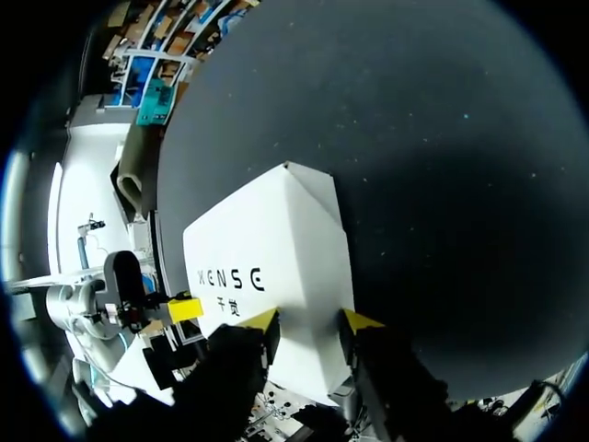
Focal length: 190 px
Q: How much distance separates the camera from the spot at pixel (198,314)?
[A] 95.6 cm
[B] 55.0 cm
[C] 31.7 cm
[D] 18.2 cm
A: [D] 18.2 cm
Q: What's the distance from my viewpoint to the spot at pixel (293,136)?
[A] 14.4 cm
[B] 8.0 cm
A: [A] 14.4 cm
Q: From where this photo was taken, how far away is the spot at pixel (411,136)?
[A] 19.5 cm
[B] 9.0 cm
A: [B] 9.0 cm
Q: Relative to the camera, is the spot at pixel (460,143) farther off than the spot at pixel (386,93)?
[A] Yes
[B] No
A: [B] No
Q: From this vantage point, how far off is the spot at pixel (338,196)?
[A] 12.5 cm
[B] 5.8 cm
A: [A] 12.5 cm
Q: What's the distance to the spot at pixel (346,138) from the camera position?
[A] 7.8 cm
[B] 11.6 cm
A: [B] 11.6 cm
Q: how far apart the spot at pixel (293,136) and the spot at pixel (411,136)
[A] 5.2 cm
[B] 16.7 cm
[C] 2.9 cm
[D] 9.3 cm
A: [D] 9.3 cm
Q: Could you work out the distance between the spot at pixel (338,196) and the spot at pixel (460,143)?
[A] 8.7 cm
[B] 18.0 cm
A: [A] 8.7 cm
